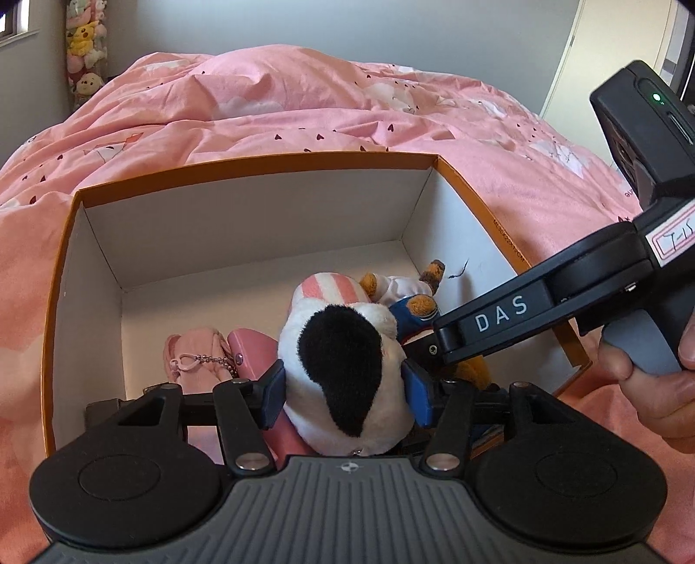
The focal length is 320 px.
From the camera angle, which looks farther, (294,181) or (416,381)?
(294,181)

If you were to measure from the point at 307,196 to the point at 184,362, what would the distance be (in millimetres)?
162

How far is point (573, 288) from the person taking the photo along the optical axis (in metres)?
0.078

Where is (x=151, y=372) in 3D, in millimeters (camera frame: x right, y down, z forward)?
(-149, 62, 207)

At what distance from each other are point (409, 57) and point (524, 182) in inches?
71.40

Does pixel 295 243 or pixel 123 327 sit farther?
pixel 295 243

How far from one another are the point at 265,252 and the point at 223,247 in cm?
4.0

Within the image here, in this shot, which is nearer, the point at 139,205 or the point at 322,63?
the point at 139,205

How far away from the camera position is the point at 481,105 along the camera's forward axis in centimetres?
92.7

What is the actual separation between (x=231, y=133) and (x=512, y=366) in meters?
0.499

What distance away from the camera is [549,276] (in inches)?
3.34

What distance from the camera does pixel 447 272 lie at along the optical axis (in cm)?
28.9

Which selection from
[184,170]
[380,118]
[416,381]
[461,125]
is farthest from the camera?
[461,125]

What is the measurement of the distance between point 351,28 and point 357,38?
0.239 feet

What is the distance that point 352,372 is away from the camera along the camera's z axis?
124 mm

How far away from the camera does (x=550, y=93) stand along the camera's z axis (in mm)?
1741

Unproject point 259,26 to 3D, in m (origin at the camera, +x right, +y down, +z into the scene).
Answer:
(-0.497, -1.473, 1.308)

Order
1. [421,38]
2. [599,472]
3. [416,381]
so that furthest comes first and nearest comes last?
[421,38]
[416,381]
[599,472]

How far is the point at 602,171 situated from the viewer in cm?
68.0

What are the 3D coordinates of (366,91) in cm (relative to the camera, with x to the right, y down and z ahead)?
(4.0, -44.4, 62.6)

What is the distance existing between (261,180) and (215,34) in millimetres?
1856

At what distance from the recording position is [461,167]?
342 millimetres

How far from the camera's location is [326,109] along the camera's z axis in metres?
0.498
